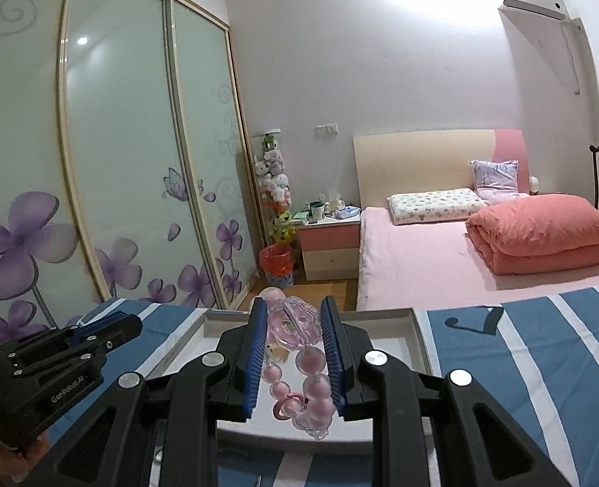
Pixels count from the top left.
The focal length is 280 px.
Which has the larger depth value, the spot at column 419, row 179 or the spot at column 204, row 143? spot at column 419, row 179
Which has the larger depth value, the spot at column 261, row 336 or the spot at column 297, row 42? spot at column 297, row 42
Are the camera and the spot at column 289, row 294 less than 300 cm apart? Return a boolean. True
Along the viewing direction, how far away is the spot at column 271, row 220? Answer in centimetres. Digits only. 228
